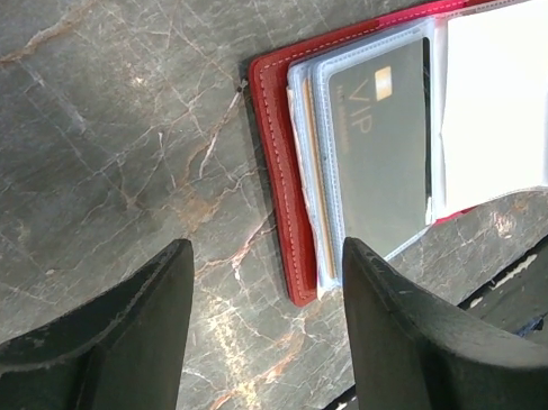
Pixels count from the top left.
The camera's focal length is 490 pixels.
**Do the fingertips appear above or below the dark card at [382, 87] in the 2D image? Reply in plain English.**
In the 2D image, the fingertips are below the dark card at [382, 87].

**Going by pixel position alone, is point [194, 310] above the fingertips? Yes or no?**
No.

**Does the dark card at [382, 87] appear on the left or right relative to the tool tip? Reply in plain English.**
Going by the photo, right.

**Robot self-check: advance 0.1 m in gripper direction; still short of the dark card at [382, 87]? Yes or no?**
no

